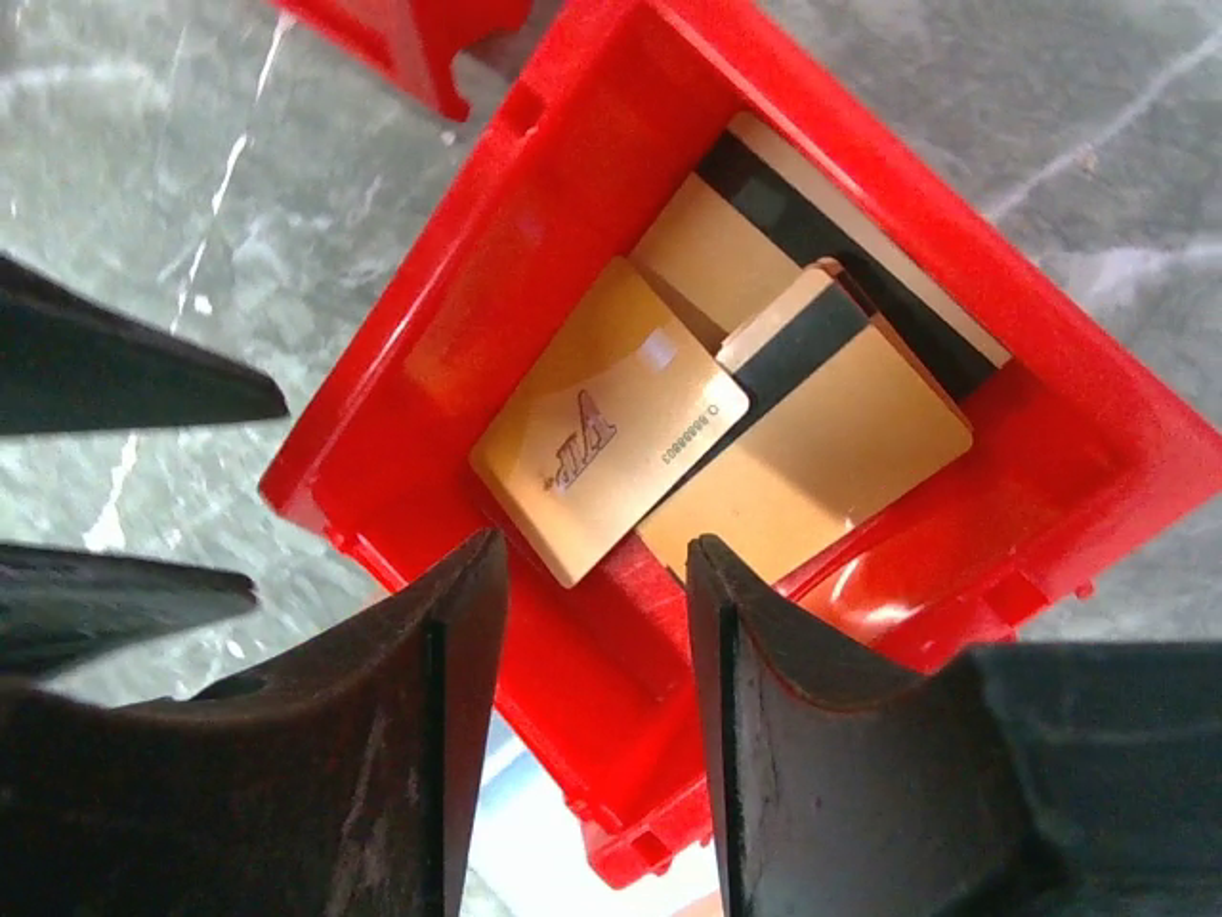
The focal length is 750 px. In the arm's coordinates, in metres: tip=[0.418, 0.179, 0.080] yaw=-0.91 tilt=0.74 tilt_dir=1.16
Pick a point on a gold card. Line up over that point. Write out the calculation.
Gold card: at (621, 405)
Going straight down, the gripper lands at: (694, 471)
Error right in the image ≈ -0.022 m
Error up in the image ≈ 0.014 m
Image right, in the arm's axes = (cos(yaw), sin(yaw)) = (cos(-0.91), sin(-0.91)) = (0.614, -0.790)
Image up, in the arm's axes = (-sin(yaw), cos(yaw)) = (0.790, 0.614)
Move = error right × image right + error up × image up = -0.022 × (0.614, -0.790) + 0.014 × (0.790, 0.614) = (-0.002, 0.026) m
Target = tip + move = (0.418, 0.179) + (-0.002, 0.026) = (0.416, 0.205) m
Length of the move = √((-0.002)² + 0.026²) = 0.026 m
Already lined up (within 0.02 m)? 0.026 ≥ 0.02, so no
